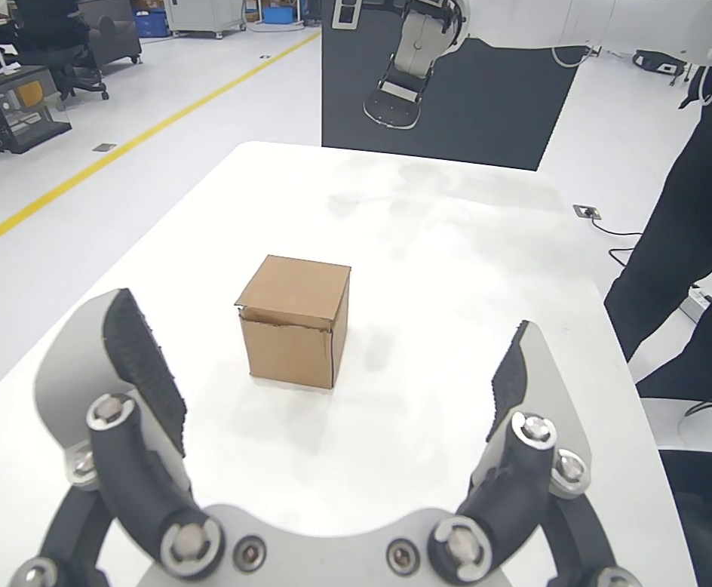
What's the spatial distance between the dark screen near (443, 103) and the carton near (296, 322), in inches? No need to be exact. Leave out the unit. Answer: 44
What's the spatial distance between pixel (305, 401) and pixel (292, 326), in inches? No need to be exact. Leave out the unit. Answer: 3
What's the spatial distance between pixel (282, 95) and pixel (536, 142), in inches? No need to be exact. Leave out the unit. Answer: 106
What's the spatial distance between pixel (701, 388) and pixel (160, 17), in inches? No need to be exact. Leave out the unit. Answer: 277
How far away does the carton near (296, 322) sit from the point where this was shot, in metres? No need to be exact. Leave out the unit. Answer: 0.28
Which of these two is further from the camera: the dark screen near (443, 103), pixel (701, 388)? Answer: dark screen near (443, 103)
